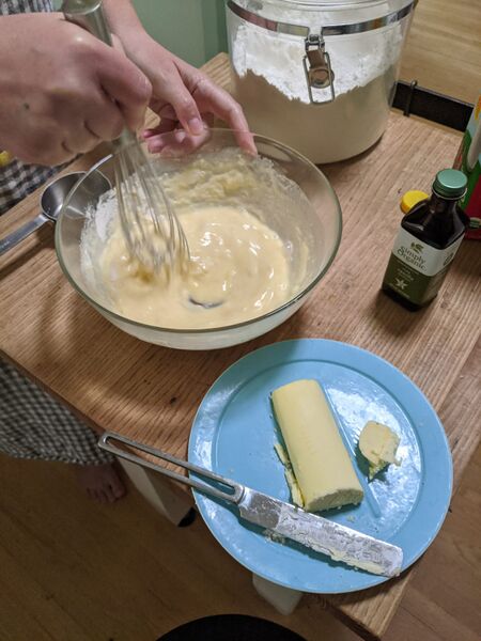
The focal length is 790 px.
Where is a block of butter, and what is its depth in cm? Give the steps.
Location: (315, 447)
Opposite edges: (291, 382), (338, 506)
Size in the image = √((338 - 291)² + (506 - 382)²) = 133 px
True size ≈ 9.6 cm
Distance = focal length · true size / size in the image = 790 · 9.6 / 133 = 57.0 cm
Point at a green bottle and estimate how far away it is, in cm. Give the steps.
Location: (428, 243)
Opposite edges: (402, 305), (458, 171)
Size in the image = √((458 - 402)² + (305 - 171)²) = 145 px
True size ≈ 11.2 cm
Distance = focal length · true size / size in the image = 790 · 11.2 / 145 = 61.0 cm
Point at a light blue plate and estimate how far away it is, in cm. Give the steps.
Location: (354, 403)
Opposite edges: (200, 407), (446, 507)
Size in the image = √((446 - 200)² + (507 - 407)²) = 266 px
True size ≈ 19.9 cm
Distance = focal length · true size / size in the image = 790 · 19.9 / 266 = 59.1 cm
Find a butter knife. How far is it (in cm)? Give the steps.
Location: (274, 513)
Opposite edges: (101, 438), (400, 568)
Size in the image = √((400 - 101)² + (568 - 438)²) = 326 px
True size ≈ 22.7 cm
Distance = focal length · true size / size in the image = 790 · 22.7 / 326 = 55.0 cm
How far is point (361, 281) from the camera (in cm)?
68.9
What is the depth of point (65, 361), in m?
0.646
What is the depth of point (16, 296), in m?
0.686
